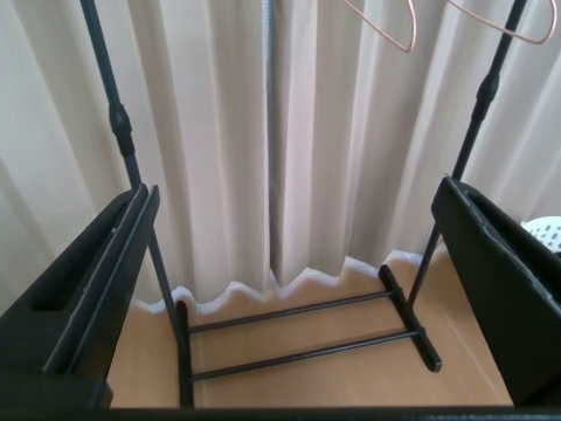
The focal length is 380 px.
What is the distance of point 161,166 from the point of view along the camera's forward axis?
97.3cm

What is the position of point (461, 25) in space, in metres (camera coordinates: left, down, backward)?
(-0.458, -0.471, -0.975)

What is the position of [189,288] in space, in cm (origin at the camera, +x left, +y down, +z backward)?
(31.2, 26.7, -129.4)

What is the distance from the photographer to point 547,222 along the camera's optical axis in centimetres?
124.0

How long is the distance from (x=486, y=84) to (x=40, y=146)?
990mm

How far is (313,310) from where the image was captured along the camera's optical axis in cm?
134.8

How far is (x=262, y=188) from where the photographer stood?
104.5 cm

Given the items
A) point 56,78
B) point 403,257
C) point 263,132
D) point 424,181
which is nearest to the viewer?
point 56,78

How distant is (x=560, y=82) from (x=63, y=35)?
126.6 cm

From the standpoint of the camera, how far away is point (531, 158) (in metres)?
1.287

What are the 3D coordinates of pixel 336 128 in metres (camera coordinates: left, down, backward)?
(-0.147, -0.220, -1.022)

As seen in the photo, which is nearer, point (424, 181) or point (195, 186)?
point (195, 186)

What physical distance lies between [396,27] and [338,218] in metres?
0.566

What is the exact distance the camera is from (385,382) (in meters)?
1.155

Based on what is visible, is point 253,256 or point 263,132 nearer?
point 263,132

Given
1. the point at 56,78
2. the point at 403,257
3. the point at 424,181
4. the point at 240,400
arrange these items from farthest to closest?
1. the point at 403,257
2. the point at 424,181
3. the point at 240,400
4. the point at 56,78

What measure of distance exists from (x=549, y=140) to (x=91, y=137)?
1369 millimetres

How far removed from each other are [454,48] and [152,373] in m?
1.279

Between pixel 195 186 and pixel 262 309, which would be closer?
pixel 195 186

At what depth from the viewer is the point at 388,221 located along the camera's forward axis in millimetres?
1306

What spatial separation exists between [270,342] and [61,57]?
0.986 m

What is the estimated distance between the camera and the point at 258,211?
110.8 centimetres

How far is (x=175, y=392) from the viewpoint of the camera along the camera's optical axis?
1123 mm
